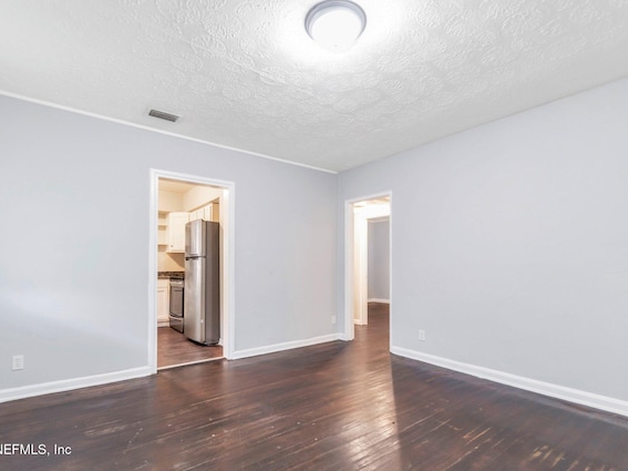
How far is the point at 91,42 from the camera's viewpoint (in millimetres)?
2169

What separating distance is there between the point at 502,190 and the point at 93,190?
4.19 meters

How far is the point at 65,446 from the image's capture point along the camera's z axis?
2.13 meters

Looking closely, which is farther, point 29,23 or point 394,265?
point 394,265

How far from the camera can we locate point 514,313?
3.31 meters

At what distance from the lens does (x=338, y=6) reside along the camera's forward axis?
6.12 feet

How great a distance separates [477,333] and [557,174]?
175 cm

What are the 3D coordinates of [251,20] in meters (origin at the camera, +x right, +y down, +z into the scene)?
(-0.38, -1.32, 2.00)

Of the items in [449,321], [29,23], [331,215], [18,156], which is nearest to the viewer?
[29,23]

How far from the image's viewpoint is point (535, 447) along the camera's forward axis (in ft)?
7.31

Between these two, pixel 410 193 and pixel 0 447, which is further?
pixel 410 193

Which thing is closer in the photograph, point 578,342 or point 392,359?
point 578,342

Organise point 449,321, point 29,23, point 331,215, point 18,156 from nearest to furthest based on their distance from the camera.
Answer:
point 29,23
point 18,156
point 449,321
point 331,215

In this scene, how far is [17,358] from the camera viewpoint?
2.80 meters

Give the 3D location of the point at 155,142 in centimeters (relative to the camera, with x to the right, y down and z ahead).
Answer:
(-179, -105, 365)

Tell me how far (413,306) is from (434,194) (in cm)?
143

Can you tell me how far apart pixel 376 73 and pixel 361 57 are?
0.83 ft

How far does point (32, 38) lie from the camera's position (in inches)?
83.2

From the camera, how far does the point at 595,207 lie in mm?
2874

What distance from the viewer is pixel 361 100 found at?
119 inches

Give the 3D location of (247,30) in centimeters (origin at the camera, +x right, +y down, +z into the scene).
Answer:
(-43, -131, 208)

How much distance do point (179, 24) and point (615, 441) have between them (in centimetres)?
397

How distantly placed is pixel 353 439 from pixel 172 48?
2.98 metres
